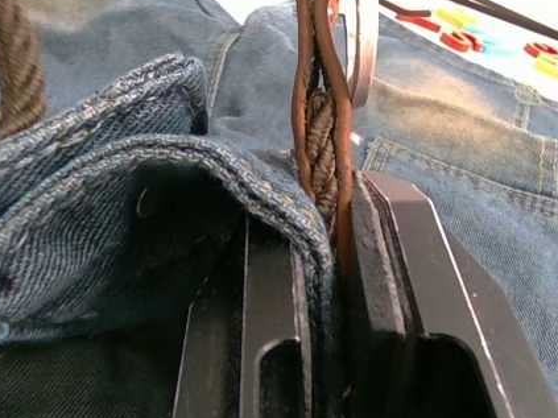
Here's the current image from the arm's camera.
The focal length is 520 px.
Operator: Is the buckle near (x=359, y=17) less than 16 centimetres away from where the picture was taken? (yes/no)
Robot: yes
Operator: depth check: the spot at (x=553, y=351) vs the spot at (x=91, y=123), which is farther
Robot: the spot at (x=553, y=351)
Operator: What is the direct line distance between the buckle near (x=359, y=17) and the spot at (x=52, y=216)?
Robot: 4.9 centimetres
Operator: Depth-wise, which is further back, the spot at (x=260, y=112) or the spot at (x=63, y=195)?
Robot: the spot at (x=260, y=112)
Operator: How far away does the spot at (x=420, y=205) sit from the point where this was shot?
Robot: 7.4 centimetres
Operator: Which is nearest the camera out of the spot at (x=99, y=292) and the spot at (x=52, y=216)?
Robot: the spot at (x=52, y=216)
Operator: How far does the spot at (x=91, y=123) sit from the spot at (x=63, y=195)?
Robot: 1.0 centimetres
